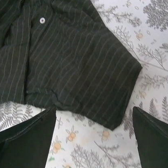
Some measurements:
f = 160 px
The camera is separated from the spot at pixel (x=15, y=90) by 30 cm.
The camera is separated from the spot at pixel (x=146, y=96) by 25 cm.
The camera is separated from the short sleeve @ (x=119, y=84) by 25 cm.
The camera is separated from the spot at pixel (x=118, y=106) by 26 cm.
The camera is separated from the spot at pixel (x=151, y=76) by 25 cm.
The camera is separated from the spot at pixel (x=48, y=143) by 13 cm.
